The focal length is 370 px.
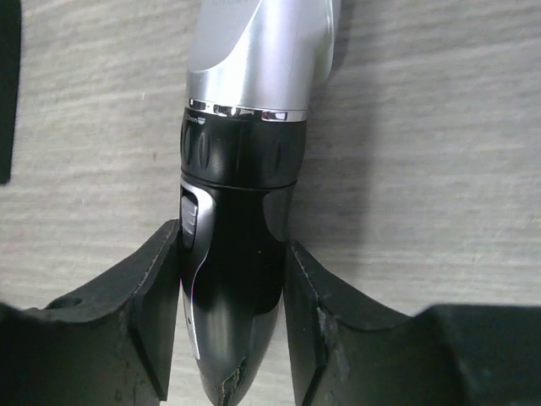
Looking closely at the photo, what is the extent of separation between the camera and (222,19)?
0.102 m

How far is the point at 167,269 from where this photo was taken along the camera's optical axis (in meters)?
0.107

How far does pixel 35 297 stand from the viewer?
0.687ft

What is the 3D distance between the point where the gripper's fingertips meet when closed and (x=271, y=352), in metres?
0.058

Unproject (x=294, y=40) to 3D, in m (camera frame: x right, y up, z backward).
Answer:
(0.006, 0.045, -0.101)

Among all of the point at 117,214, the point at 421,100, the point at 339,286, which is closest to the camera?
the point at 339,286

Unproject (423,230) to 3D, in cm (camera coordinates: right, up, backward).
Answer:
(5.6, -1.0, -13.8)

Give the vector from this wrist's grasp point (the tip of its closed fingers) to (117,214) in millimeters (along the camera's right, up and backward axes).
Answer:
(-62, 12, -27)

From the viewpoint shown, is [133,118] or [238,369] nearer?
[238,369]

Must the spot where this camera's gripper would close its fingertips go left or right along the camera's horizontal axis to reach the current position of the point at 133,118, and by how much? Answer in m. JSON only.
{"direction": "left", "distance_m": 0.048}

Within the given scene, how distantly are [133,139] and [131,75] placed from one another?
0.027m

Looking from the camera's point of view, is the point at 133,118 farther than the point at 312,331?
Yes

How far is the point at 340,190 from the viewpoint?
5.61 inches

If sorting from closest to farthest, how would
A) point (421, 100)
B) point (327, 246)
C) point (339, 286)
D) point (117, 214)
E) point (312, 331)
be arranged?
point (312, 331), point (339, 286), point (421, 100), point (327, 246), point (117, 214)

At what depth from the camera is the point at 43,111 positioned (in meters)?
0.172

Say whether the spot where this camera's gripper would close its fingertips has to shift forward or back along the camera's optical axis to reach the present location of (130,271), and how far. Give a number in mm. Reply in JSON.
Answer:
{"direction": "back", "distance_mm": 54}

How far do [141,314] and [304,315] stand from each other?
0.106ft

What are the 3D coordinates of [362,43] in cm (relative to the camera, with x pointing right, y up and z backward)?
(3.1, 5.5, -12.7)

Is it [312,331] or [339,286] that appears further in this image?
[339,286]

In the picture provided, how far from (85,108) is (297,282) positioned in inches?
5.24

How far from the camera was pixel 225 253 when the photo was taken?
0.376 ft

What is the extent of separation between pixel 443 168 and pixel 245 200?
7.1 centimetres

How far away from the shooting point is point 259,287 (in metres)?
0.121

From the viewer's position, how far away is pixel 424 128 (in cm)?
12.9

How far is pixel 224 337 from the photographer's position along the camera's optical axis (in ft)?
0.399

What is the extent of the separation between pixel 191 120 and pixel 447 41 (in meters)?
0.086

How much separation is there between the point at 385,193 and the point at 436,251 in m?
0.028
